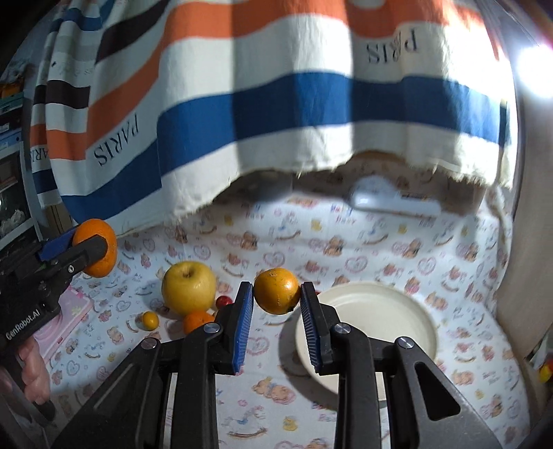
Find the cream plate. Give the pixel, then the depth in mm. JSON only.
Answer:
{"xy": [380, 311], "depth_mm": 274}

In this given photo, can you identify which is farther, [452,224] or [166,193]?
[452,224]

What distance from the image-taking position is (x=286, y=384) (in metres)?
0.199

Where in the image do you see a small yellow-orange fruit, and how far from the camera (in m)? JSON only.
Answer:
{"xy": [277, 290], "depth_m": 0.114}

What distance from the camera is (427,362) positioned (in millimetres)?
49

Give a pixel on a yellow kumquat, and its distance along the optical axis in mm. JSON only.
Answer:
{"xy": [150, 319], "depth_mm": 257}

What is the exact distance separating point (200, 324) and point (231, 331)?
199mm

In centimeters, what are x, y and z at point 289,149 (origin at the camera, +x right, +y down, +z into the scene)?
(1.4, -9.1, 21.6)

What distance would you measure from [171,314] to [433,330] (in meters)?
0.395

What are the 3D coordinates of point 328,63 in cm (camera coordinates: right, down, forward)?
(5.4, -18.0, 16.5)

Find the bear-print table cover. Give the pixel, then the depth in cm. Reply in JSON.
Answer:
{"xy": [380, 249], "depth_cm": 29.8}

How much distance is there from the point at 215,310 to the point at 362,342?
0.944ft

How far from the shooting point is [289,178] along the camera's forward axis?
31.7 cm

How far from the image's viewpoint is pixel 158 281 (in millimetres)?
375

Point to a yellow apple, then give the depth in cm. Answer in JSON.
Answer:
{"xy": [188, 287], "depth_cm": 26.9}

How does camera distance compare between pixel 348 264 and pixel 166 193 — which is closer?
pixel 166 193

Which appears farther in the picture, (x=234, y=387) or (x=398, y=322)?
(x=398, y=322)

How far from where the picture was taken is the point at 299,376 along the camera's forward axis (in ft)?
0.682

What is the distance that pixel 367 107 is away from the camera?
0.248 meters

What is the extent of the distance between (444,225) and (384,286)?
0.458 feet

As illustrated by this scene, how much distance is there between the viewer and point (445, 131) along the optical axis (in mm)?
161

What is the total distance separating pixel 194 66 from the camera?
15.5 cm
